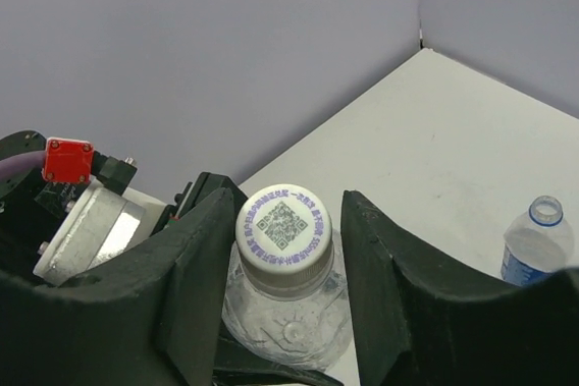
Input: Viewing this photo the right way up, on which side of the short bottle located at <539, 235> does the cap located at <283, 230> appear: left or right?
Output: left
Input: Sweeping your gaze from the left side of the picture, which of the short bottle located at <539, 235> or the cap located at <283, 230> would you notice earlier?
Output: the cap
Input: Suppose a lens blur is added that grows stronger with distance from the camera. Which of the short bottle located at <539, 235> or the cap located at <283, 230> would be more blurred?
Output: the short bottle
